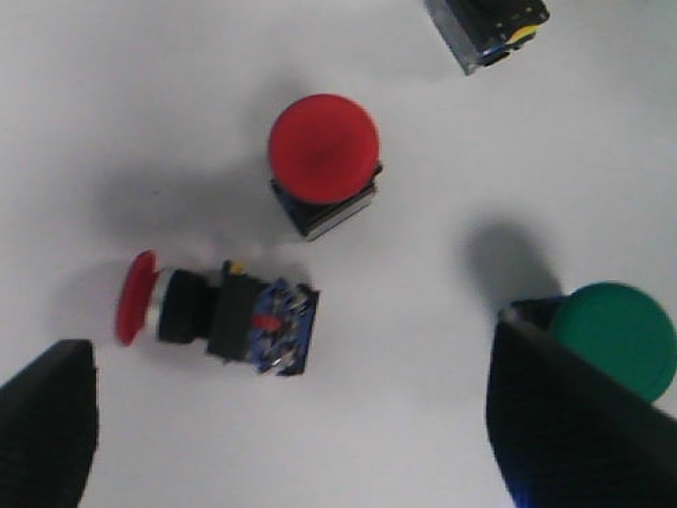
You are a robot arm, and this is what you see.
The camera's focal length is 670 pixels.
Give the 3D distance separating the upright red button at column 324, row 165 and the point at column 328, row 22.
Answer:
Around 11.9 cm
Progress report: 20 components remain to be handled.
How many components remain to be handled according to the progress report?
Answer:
20 components
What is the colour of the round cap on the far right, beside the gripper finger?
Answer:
Green
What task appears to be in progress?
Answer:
Picking up push buttons
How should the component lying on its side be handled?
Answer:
Grasp it gently by its dark rectangular body, avoiding pressure on its round cap.
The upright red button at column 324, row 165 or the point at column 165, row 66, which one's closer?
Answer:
The upright red button at column 324, row 165
